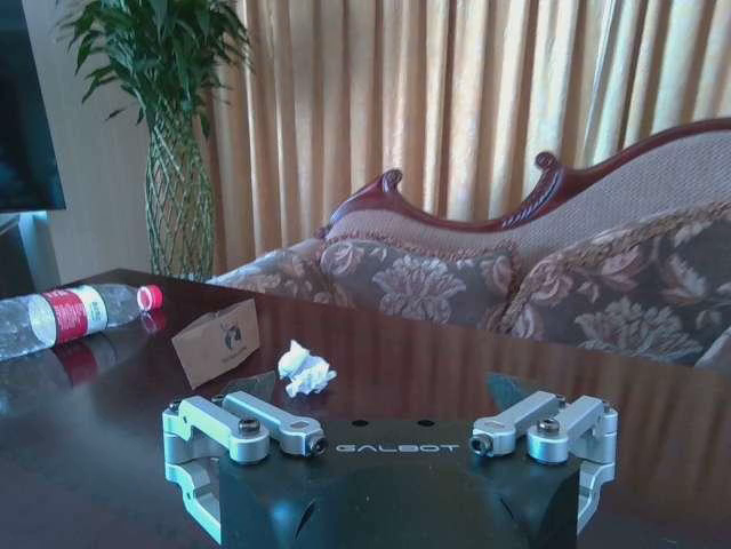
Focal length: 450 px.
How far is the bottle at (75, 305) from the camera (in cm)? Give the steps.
Real size: about 5.6 cm
Edge pixels: (71, 288), (83, 335)
Apparent size = sqrt((83 - 71)^2 + (335 - 288)^2) = 49 px
Depth = focal length * real size / apparent size = 450 * 5.6 / 49 = 51.4 cm
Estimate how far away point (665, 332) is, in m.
1.209
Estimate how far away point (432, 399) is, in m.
0.401
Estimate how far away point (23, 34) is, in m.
1.917
